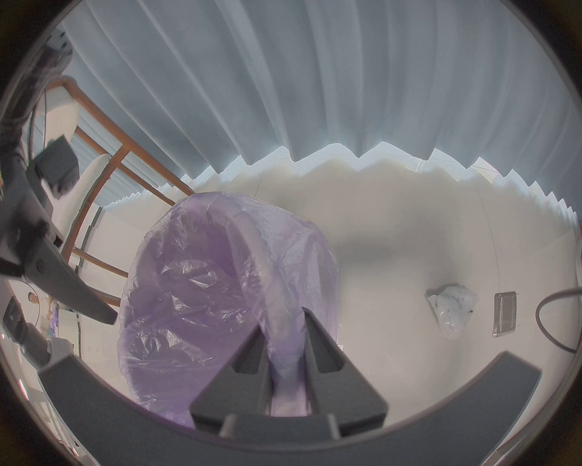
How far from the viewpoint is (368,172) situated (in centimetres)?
46.6

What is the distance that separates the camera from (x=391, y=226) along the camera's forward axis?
0.374m

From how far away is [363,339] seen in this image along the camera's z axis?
0.288 meters

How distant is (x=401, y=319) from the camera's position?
279mm

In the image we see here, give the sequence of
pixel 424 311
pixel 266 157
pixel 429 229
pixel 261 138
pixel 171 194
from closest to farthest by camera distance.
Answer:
pixel 424 311 < pixel 429 229 < pixel 261 138 < pixel 266 157 < pixel 171 194

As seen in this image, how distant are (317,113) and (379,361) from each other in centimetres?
67.4

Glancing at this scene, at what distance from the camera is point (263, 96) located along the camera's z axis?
1.285ft

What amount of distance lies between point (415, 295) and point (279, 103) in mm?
578

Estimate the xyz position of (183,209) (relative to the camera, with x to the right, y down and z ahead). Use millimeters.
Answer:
(-86, -20, 111)

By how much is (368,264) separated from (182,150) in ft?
2.828

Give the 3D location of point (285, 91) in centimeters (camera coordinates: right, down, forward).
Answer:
(-1.3, -36.2, 31.5)

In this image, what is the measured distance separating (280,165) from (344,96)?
33.6 centimetres

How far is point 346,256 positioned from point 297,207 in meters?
0.212

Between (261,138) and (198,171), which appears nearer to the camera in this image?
(261,138)

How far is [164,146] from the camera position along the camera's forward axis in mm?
526

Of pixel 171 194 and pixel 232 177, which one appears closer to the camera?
pixel 232 177

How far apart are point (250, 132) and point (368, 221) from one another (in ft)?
1.588

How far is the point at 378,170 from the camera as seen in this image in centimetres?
45.8

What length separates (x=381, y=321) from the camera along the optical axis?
0.961ft

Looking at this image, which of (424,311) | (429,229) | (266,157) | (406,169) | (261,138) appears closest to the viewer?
(424,311)

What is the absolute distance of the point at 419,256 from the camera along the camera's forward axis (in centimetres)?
32.0

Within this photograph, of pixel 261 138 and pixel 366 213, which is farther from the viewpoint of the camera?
pixel 261 138

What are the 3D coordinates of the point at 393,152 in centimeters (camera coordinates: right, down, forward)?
(37.1, -29.6, 46.7)
